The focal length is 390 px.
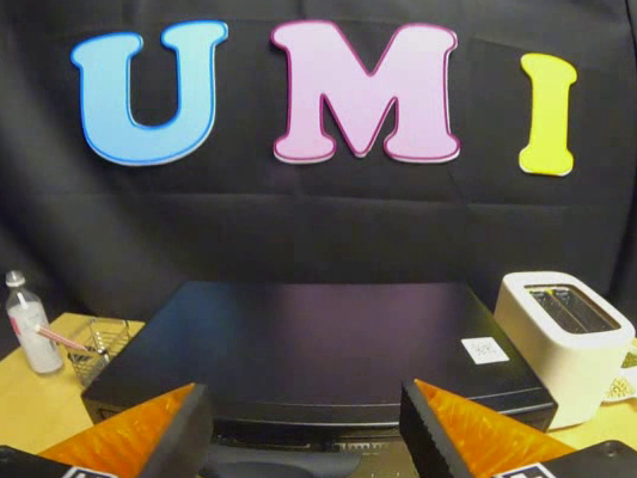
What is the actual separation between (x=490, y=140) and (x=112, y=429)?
0.803 m

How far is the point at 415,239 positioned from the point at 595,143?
21.16 inches

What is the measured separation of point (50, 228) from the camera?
2.112 feet

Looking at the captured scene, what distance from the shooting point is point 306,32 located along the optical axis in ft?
2.081

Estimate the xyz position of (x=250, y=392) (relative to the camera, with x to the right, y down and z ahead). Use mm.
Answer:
(-43, 115, 234)

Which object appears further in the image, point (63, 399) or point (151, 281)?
point (151, 281)

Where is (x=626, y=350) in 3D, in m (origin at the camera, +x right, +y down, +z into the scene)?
(0.347, 0.146, 0.319)

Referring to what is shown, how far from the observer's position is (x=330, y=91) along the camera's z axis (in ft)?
2.205

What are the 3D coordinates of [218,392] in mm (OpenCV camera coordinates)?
(-65, 116, 233)

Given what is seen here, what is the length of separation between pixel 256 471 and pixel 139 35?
31.27 inches

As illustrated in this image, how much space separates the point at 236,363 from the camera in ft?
0.869

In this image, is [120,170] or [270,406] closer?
[270,406]

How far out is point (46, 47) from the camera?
1.873ft

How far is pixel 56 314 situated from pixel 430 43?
100.7 cm

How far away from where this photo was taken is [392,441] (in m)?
0.205

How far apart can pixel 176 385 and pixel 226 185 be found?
0.523 meters

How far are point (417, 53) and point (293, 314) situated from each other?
0.622 m

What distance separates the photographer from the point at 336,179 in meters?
0.716

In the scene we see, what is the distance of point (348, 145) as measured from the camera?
2.301 feet

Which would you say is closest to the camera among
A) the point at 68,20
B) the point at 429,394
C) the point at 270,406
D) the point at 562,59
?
the point at 429,394

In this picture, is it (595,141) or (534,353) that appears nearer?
(534,353)

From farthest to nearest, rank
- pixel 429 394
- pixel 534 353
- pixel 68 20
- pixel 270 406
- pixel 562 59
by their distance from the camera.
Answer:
pixel 562 59
pixel 68 20
pixel 534 353
pixel 270 406
pixel 429 394

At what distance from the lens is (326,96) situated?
67.4cm
